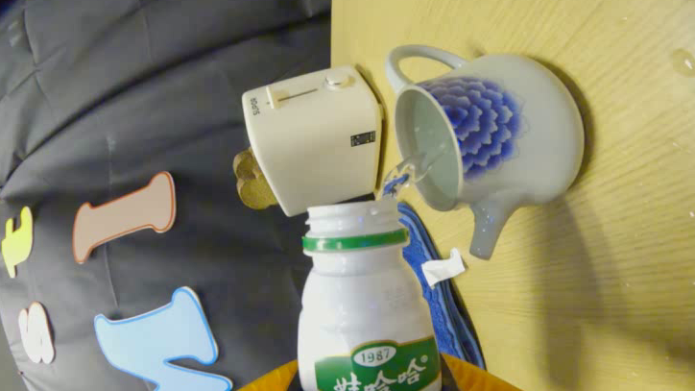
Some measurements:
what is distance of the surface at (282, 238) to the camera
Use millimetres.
498
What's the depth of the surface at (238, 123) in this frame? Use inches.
23.1
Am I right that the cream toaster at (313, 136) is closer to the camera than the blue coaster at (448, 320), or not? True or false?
false
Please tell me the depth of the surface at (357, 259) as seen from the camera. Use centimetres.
9.6
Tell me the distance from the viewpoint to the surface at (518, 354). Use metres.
0.210
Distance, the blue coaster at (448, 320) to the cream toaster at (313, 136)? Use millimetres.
267
